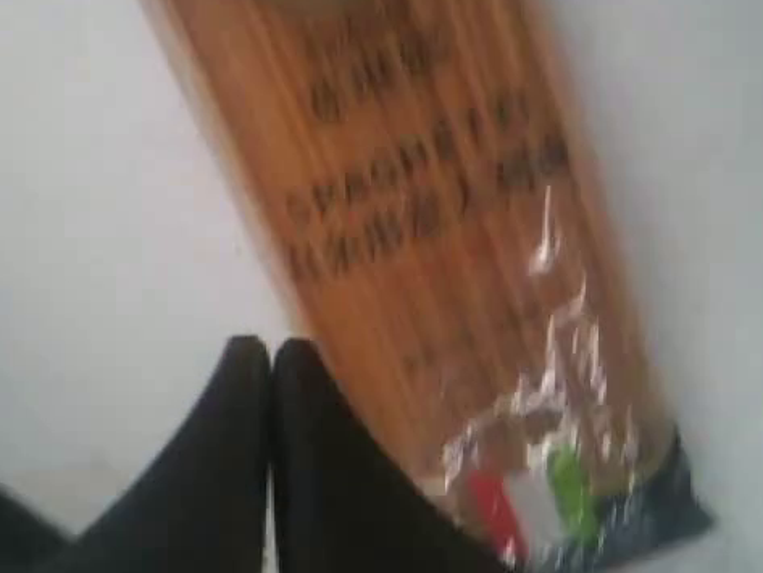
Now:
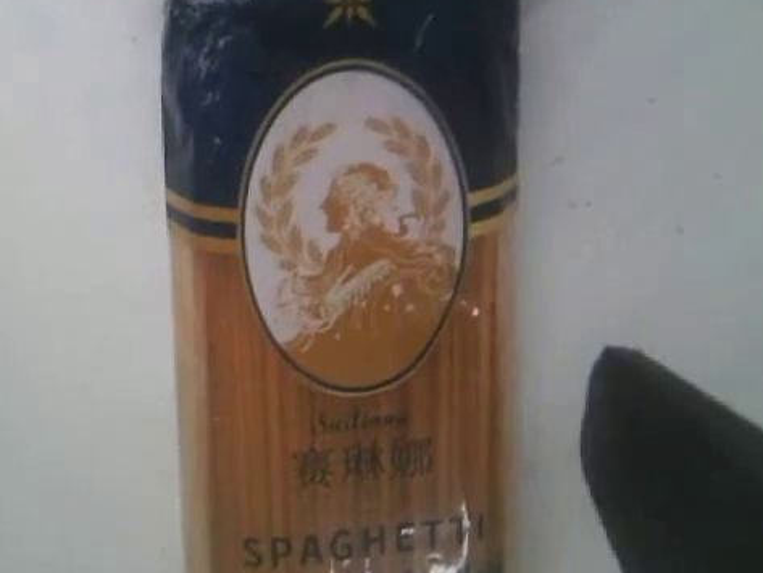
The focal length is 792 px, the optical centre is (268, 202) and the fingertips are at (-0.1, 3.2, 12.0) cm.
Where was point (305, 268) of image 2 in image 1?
out of view
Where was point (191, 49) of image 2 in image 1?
out of view
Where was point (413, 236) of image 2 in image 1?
out of view
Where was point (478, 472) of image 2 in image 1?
[502, 40]
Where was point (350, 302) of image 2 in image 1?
out of view
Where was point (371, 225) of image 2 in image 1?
out of view
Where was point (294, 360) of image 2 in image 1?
out of view
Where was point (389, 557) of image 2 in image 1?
[435, 164]
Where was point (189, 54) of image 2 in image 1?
out of view
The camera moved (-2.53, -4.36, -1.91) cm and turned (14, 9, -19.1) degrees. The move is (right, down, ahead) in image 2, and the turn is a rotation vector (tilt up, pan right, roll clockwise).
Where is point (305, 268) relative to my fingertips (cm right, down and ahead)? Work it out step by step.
Same point in image 1: out of view, so can't triangulate
Estimated depth ≈ 18.2 cm
Right of the camera = (x − centre x) × depth / focal length = (305 − 268) × 18.2 / 792 = 0.9 cm
Down from the camera = (y − centre y) × depth / focal length = (268 − 202) × 18.2 / 792 = 1.5 cm
From the fingertips = (right, down, depth) − fingertips = (0.9, 1.5, 18.2) − (-0.1, 3.2, 12.0) = (1.0, -1.7, 6.2) cm
Is that point where the fingertips would close? no
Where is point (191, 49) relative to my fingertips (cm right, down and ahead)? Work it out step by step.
Same point in image 1: out of view, so can't triangulate
Estimated depth ≈ 18.5 cm
Right of the camera = (x − centre x) × depth / focal length = (191 − 268) × 18.5 / 792 = -1.8 cm
Down from the camera = (y − centre y) × depth / focal length = (49 − 202) × 18.5 / 792 = -3.6 cm
From the fingertips = (right, down, depth) − fingertips = (-1.8, -3.6, 18.5) − (-0.1, 3.2, 12.0) = (-1.7, -6.8, 6.5) cm
Is that point where the fingertips would close? no
